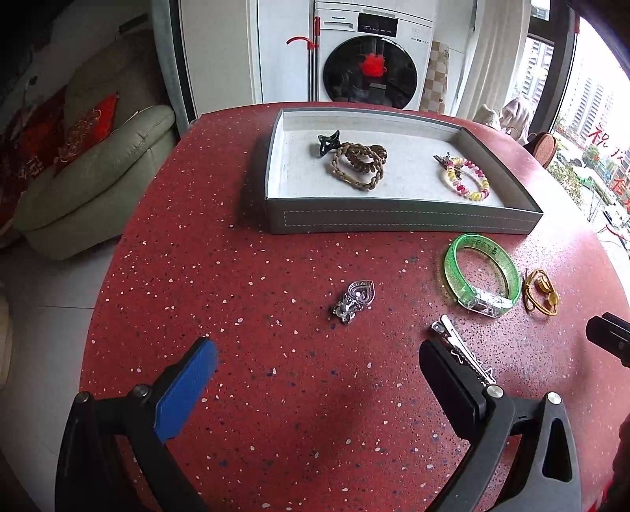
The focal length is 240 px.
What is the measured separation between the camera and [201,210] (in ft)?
0.70

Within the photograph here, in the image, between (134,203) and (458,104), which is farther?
(458,104)

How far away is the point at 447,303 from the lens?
15.8cm

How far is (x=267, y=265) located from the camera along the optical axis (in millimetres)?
175

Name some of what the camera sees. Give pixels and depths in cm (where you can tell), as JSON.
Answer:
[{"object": "silver hair clip", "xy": [461, 347], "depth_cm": 13.1}, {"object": "green bangle", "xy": [478, 276]}, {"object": "washing machine", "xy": [374, 59]}, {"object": "round red speckled table", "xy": [276, 394], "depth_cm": 12.5}, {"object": "pink-yellow coil bracelet", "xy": [469, 179]}, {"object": "yellow cord hair tie", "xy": [541, 292]}]

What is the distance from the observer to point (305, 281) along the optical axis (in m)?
0.17

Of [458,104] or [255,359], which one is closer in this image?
[255,359]

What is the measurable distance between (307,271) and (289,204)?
4.8 cm

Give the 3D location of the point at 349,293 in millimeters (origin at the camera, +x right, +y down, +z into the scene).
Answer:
(20, 15, 155)

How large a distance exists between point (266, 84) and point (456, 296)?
1.30 metres

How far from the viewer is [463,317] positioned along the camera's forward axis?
0.497 ft

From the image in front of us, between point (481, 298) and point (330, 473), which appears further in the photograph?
point (481, 298)

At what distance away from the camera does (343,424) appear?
115 millimetres

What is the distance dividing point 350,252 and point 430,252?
0.07 meters

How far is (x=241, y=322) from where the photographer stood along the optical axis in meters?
0.15

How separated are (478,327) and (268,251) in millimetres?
169

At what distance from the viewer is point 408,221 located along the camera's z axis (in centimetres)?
18.5

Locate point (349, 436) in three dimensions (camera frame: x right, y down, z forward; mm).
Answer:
(17, 92, 111)
